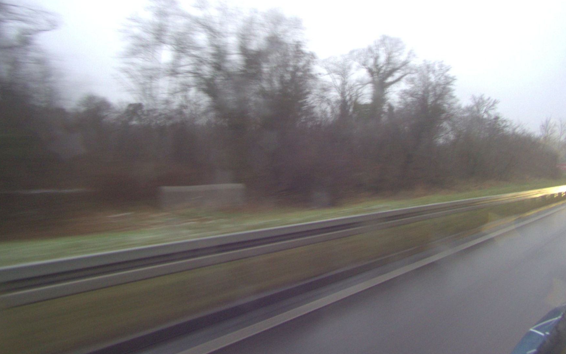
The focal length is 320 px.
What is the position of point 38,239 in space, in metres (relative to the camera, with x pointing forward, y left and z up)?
(10.57, 8.01, -1.98)

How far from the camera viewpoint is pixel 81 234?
11159 millimetres

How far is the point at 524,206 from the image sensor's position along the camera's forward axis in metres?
12.5

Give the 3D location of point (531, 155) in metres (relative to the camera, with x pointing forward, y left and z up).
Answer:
(44.54, -33.97, 2.91)

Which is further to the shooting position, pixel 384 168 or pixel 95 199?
pixel 384 168

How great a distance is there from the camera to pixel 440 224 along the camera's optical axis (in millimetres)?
7848

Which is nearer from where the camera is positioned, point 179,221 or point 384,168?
point 179,221

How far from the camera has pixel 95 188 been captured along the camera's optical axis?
1596cm

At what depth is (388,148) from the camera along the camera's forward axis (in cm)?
2651

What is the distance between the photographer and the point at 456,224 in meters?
8.20

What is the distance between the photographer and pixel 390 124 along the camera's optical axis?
24.0 m

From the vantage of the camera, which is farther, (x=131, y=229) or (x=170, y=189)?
(x=170, y=189)

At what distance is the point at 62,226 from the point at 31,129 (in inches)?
144

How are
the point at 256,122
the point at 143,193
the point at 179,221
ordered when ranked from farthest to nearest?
the point at 256,122
the point at 143,193
the point at 179,221

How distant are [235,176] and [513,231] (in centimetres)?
1307

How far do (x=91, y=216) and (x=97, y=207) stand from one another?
0.94 m

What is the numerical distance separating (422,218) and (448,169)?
26716 millimetres

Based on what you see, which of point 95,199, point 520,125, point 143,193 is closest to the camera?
point 95,199

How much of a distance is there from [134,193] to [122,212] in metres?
1.77

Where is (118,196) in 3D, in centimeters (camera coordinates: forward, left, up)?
(1612, 824, -94)

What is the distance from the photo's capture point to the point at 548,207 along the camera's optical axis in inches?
531

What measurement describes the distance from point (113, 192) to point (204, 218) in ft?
18.8

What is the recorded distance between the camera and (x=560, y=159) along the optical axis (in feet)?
219
